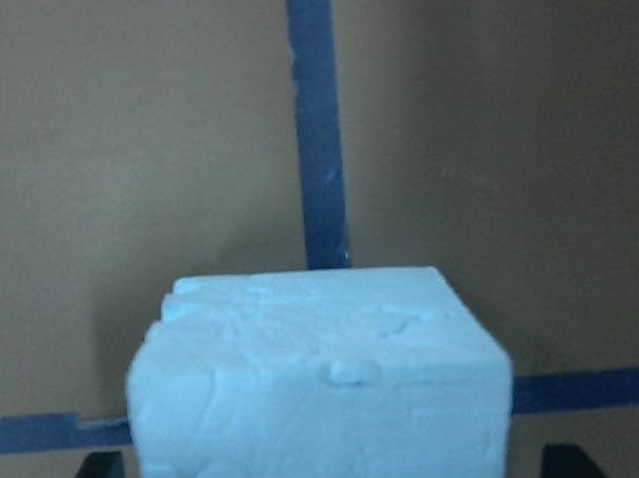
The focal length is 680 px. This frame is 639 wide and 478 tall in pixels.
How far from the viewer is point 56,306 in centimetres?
16.0

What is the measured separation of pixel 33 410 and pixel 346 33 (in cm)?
11.7

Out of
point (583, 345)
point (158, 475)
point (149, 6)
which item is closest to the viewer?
point (158, 475)

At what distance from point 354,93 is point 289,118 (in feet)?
0.051

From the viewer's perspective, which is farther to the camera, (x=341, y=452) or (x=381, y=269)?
(x=381, y=269)

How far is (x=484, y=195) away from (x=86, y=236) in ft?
0.305

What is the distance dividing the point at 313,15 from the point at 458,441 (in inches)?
3.66

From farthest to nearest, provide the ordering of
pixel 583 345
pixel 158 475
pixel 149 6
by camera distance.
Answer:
pixel 583 345
pixel 149 6
pixel 158 475

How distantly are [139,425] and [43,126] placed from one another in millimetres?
79

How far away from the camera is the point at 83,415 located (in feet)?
0.547

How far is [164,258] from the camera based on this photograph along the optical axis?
15.9 cm

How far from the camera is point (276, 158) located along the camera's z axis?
0.510 feet

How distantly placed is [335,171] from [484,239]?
0.126 feet

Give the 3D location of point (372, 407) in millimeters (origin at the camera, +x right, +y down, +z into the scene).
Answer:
(8, 26, 106)

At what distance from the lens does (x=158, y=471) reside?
0.106 meters

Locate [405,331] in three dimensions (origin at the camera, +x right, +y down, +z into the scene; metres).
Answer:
(0.015, 0.016, 0.119)

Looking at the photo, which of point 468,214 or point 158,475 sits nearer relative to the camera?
point 158,475

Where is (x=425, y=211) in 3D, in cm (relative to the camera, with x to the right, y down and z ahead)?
(2.4, -0.6, 16.0)

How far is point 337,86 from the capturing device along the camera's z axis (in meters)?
0.153

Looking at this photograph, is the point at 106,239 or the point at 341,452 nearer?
the point at 341,452

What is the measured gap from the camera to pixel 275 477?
0.352ft

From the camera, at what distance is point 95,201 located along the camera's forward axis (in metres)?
0.155

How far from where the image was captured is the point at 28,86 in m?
0.149
